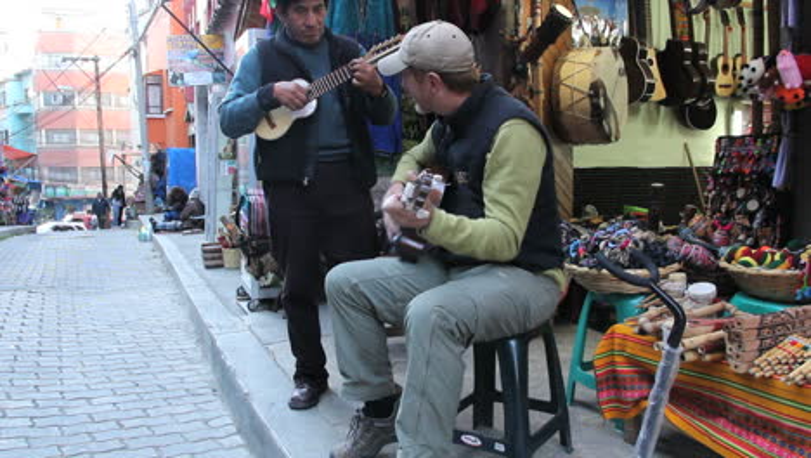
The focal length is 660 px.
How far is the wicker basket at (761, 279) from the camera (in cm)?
280.0
